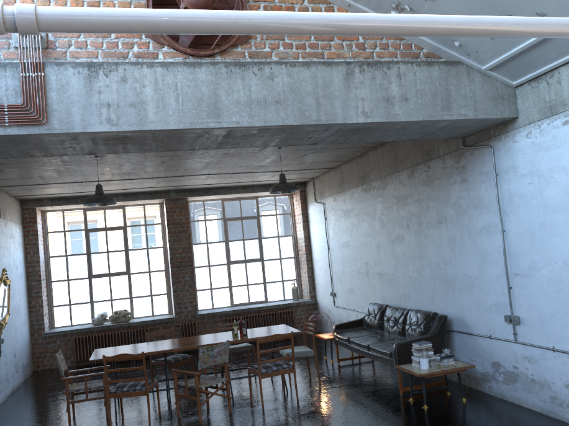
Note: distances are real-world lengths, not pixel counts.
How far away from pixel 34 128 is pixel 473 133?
513 cm

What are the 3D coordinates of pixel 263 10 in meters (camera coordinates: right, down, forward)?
(-0.22, -2.12, 5.79)

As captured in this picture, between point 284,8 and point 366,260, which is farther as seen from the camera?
point 366,260

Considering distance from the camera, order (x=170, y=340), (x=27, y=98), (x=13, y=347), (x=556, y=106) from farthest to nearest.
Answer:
(x=13, y=347)
(x=170, y=340)
(x=556, y=106)
(x=27, y=98)

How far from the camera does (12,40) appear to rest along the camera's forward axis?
5101 mm

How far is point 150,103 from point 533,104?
4125mm

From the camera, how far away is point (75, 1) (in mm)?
5309

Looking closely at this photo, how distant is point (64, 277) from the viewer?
13.4 m

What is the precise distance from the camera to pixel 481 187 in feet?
23.4

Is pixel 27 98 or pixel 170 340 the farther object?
pixel 170 340

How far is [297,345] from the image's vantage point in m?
12.4

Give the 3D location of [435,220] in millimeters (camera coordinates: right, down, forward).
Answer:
(2266, 113, 8289)

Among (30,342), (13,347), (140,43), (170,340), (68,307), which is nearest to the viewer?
(140,43)

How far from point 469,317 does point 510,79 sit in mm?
3255

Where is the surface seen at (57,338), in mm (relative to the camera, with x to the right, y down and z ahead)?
(-5194, 2885, 12556)

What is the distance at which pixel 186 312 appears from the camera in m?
13.3

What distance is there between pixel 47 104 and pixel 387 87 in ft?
11.2

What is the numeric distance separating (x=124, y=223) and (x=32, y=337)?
3.38 m

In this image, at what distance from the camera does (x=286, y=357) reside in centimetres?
786

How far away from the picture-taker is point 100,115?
517 cm

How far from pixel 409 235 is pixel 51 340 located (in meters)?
8.52

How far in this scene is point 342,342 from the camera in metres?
9.71
